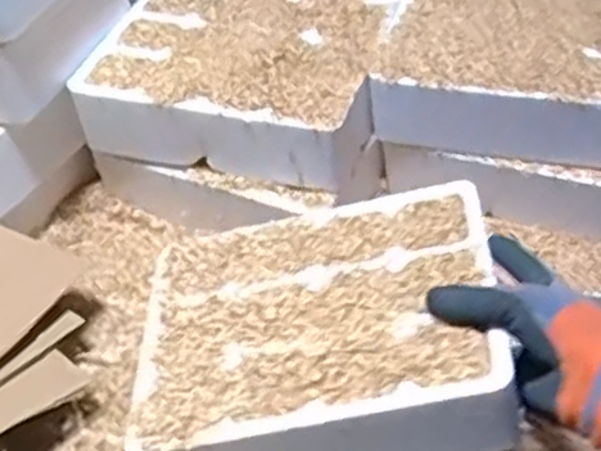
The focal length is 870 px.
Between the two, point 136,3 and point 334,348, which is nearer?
point 334,348

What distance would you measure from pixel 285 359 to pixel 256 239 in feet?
0.383

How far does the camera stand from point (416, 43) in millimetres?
743

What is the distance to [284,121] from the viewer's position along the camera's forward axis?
69.5 centimetres

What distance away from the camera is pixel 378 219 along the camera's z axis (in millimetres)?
617

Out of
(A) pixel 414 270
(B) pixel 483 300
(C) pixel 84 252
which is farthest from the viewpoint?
(C) pixel 84 252

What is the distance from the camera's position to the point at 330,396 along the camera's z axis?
529 millimetres

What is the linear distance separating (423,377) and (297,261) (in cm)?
14.1

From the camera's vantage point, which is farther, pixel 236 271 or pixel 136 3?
pixel 136 3

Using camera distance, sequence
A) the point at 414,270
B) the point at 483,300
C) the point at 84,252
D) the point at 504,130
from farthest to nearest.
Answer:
the point at 84,252 → the point at 504,130 → the point at 414,270 → the point at 483,300

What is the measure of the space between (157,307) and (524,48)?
0.366m

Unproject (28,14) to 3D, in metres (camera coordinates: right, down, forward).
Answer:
(-0.203, -0.159, 0.688)

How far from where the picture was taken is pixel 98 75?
0.758 metres

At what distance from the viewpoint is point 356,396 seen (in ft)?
1.721

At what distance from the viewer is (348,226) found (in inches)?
24.49

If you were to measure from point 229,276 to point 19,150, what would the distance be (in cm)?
23.8

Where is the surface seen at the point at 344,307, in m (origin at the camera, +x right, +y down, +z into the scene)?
(0.030, 0.054, 0.568)

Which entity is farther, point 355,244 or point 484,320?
point 355,244

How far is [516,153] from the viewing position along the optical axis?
723 millimetres

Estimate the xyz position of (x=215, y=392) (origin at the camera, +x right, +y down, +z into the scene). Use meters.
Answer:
(-0.052, 0.105, 0.551)

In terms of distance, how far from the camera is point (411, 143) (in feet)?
2.472

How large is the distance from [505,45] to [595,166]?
12.7 cm

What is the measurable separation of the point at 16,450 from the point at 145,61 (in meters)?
0.335
